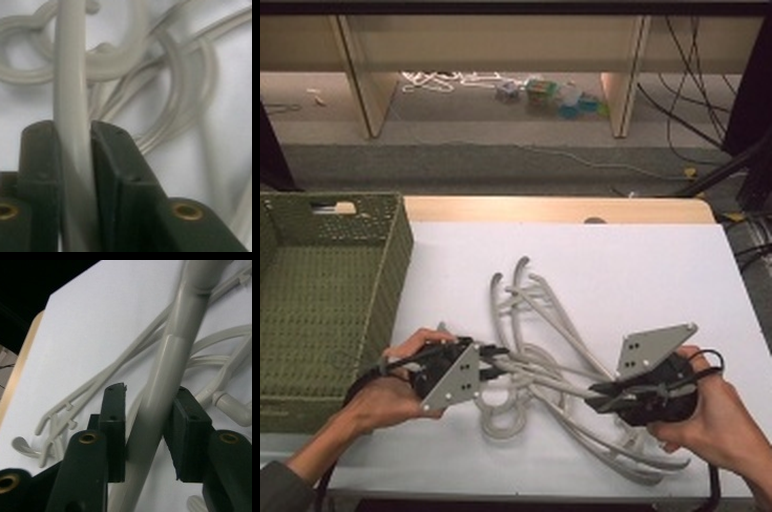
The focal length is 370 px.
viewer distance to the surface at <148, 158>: 23.9 centimeters.
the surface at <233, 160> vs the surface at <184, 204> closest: The surface at <184, 204>.
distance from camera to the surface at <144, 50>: 27.1 centimeters.
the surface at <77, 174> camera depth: 8.9 centimeters.
